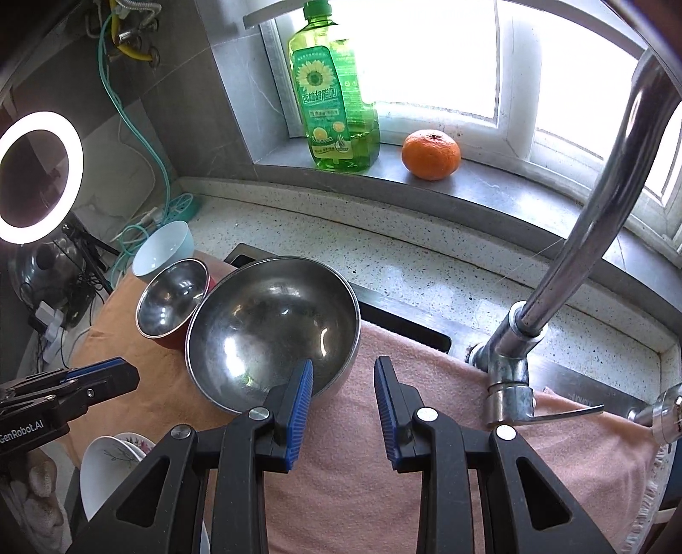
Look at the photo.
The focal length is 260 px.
nearer of pixel (x=296, y=343) and pixel (x=340, y=146): pixel (x=296, y=343)
depth at pixel (x=223, y=354) (inches): 8
depth reading for pixel (x=545, y=227) (inches): 9
pixel (x=338, y=281) observed depth (inches): 8
camera depth of pixel (x=186, y=265) (inches): 11
pixel (x=292, y=287) observed depth (inches): 9
pixel (x=338, y=281) / pixel (x=340, y=146) distance (inches): 8
